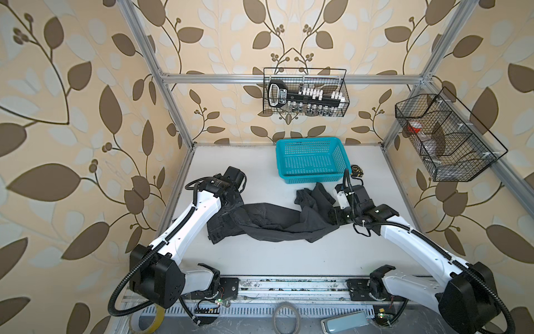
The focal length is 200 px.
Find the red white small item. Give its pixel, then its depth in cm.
(415, 128), 82.3 cm
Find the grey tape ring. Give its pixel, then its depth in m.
(286, 303), 0.735 m
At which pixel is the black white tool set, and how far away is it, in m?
(278, 95), 0.865 m
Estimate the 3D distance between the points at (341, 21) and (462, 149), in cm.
63.6
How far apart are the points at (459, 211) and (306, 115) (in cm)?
76.9
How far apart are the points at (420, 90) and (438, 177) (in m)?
0.50
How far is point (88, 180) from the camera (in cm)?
60.0
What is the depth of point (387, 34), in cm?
81.0
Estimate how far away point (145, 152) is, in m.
0.85
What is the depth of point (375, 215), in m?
0.58
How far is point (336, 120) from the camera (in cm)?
113.5
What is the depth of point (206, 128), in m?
1.18
